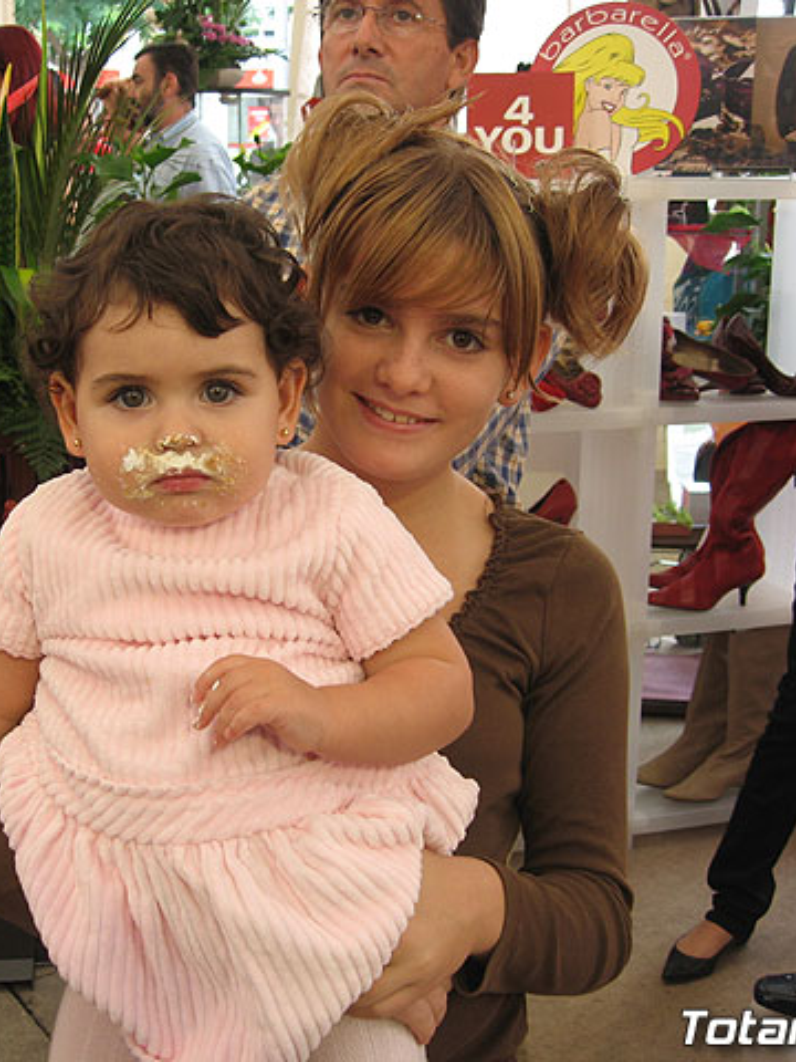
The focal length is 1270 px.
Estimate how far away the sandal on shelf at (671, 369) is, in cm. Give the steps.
Opposite edges: (666, 317), (666, 401)
Actual span ~ 20.7 cm
Span in pixels = 401 - 317 = 84 px
Distance from the camera = focal length * actual span / span in pixels = 1270 * 20.7 / 84 = 313.0 cm
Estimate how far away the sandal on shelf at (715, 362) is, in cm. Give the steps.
Opposite edges: (668, 349), (763, 389)
Actual span ~ 25.9 cm
Span in pixels = sqrt((763 - 668)**2 + (389 - 349)**2) = 103 px
Distance from the camera = focal length * actual span / span in pixels = 1270 * 25.9 / 103 = 319.3 cm
